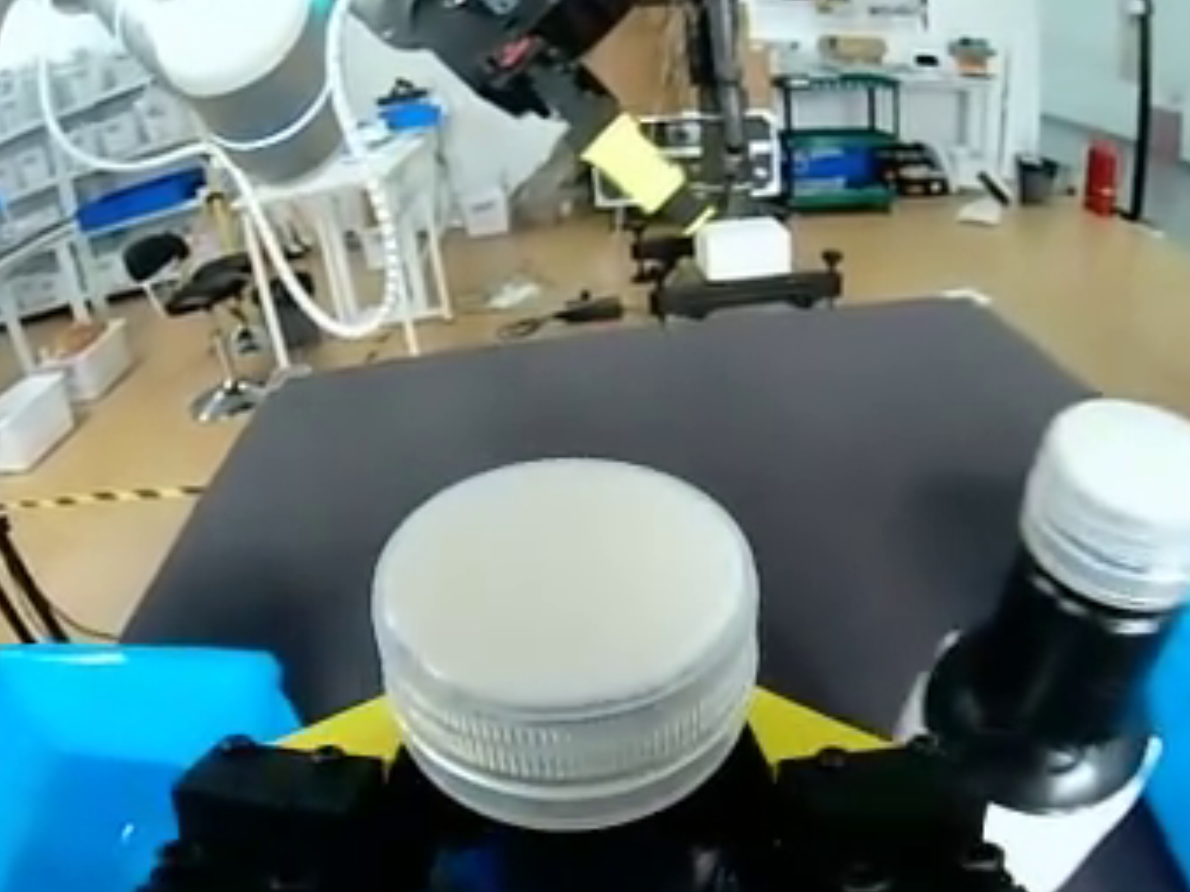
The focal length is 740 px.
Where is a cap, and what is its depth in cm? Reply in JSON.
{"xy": [565, 603], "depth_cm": 7.9}
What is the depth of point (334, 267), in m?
2.74
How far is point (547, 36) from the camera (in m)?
0.34
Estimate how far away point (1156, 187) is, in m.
3.20
